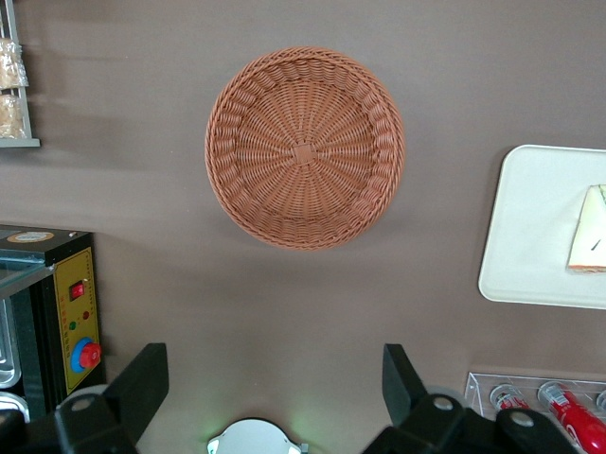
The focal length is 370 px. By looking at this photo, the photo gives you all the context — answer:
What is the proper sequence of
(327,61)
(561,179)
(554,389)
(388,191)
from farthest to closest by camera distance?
1. (554,389)
2. (561,179)
3. (388,191)
4. (327,61)

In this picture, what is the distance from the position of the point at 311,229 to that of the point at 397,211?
14.5 centimetres

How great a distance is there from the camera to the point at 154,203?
2.041ft

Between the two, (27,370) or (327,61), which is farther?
(27,370)

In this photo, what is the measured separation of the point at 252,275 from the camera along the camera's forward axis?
64.9cm

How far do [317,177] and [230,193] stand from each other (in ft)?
0.457

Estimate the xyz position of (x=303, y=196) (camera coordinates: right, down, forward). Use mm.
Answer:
(-3, -58, 594)

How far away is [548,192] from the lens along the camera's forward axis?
0.587 metres

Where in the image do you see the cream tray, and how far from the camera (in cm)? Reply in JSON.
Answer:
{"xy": [530, 237], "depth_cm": 60.8}

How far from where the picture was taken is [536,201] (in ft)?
1.943

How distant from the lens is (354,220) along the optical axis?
573mm

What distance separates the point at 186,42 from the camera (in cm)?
55.4

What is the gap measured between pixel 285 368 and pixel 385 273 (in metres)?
0.263

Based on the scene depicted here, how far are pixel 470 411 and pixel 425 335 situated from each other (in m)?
0.595

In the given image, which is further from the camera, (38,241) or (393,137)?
(38,241)

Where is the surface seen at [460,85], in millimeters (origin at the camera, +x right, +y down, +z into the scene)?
(235, -222, 554)

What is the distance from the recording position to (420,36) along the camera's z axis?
539 mm

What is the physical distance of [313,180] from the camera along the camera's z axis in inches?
23.13
